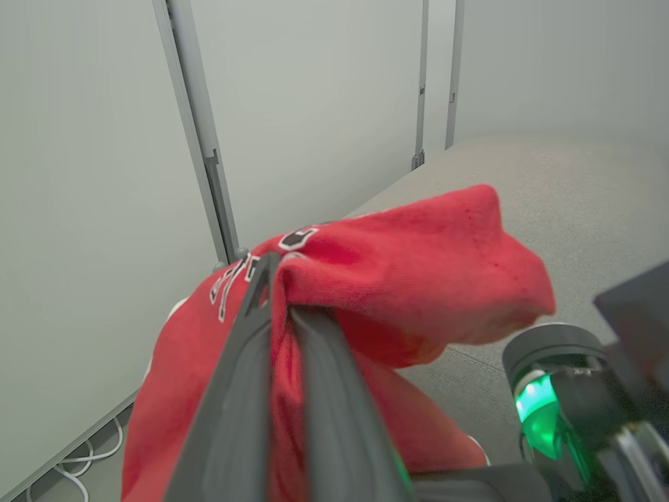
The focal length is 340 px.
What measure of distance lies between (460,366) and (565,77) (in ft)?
3.737

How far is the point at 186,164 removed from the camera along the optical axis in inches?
26.23

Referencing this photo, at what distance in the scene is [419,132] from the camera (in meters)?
1.565

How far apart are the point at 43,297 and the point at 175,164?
0.330 m

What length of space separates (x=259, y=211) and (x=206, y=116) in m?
0.279

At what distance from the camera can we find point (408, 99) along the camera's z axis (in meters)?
1.401

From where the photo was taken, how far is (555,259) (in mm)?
512

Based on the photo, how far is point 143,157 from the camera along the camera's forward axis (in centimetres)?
58.8

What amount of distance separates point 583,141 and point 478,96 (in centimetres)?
43.1

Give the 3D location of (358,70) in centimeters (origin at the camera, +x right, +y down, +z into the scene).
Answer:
(7.7, -57.0, 106.8)

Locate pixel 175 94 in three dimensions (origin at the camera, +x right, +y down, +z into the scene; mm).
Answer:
(-304, -302, 611)

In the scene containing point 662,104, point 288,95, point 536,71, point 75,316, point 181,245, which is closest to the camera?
point 75,316

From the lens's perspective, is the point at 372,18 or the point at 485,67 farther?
the point at 485,67

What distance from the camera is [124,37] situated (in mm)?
509

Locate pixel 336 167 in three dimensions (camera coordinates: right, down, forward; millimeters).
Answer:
(8, -274, 1119)

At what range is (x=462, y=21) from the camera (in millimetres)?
1214

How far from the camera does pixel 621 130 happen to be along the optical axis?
109.4 centimetres

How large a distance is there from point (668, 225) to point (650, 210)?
4.7cm

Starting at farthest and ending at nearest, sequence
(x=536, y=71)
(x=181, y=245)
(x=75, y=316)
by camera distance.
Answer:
(x=536, y=71), (x=181, y=245), (x=75, y=316)

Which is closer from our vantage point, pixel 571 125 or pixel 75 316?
pixel 75 316

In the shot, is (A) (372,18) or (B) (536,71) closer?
(A) (372,18)

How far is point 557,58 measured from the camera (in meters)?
1.107

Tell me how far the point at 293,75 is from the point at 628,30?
37.38 inches
